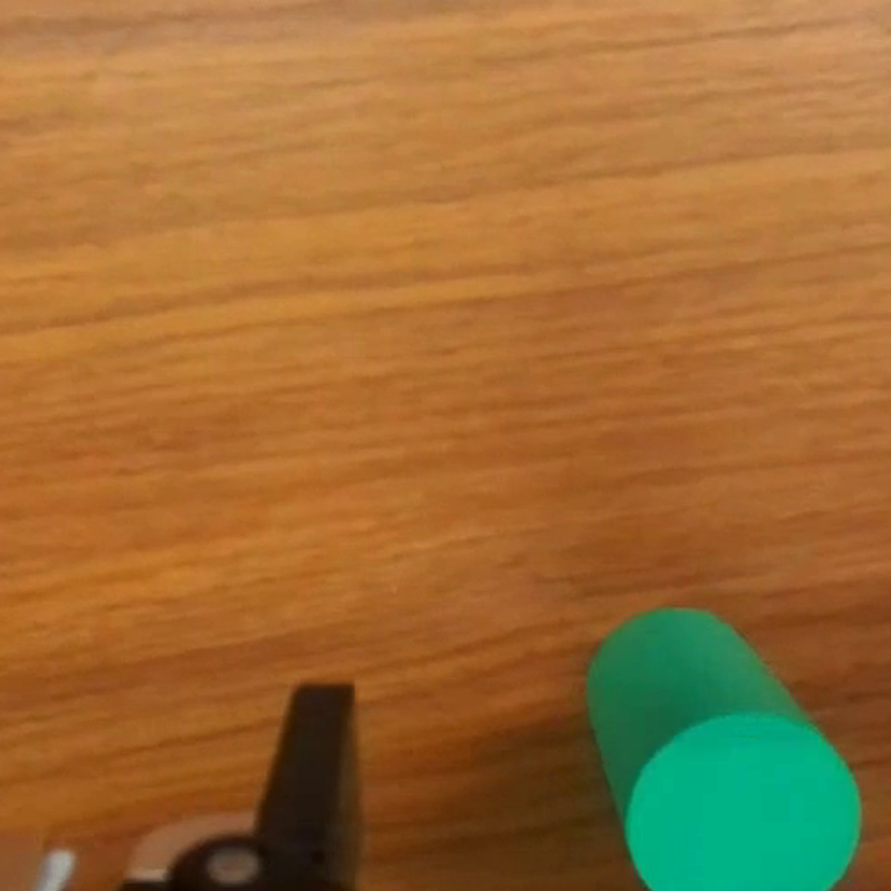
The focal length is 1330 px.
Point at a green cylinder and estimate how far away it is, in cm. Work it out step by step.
Location: (737, 795)
Edges: (627, 838), (793, 702)
Span in the image = sqrt((793 - 627)^2 + (838 - 702)^2) = 215 px
Physical span ≈ 2.9 cm
Depth = focal length * physical span / span in the image = 1330 * 2.9 / 215 = 17.9 cm
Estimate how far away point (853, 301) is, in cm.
21.6
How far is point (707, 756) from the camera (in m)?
0.17
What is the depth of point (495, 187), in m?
0.21
